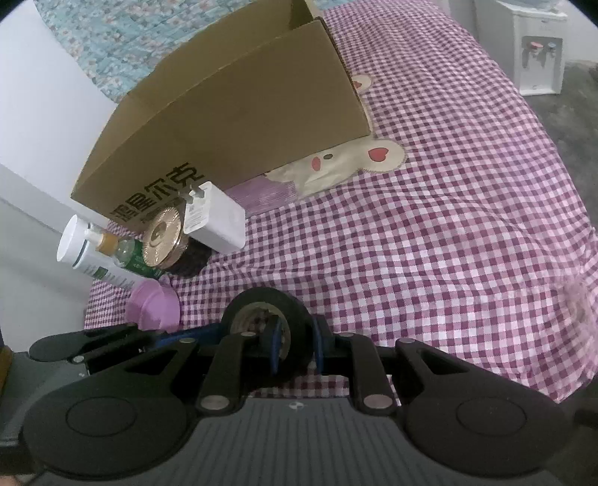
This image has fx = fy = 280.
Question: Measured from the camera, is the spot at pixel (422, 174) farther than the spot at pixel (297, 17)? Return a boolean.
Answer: false

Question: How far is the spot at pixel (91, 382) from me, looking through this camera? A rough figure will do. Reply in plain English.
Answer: The depth is 2 inches.

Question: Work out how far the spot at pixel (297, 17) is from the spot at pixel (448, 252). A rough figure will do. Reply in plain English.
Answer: About 13 inches.

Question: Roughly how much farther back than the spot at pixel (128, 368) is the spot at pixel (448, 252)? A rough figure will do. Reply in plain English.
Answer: Estimated 3 inches.

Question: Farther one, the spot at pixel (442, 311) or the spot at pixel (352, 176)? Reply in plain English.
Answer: The spot at pixel (352, 176) is the more distant one.

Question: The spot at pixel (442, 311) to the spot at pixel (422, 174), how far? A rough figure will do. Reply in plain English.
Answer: Looks like 4 inches.

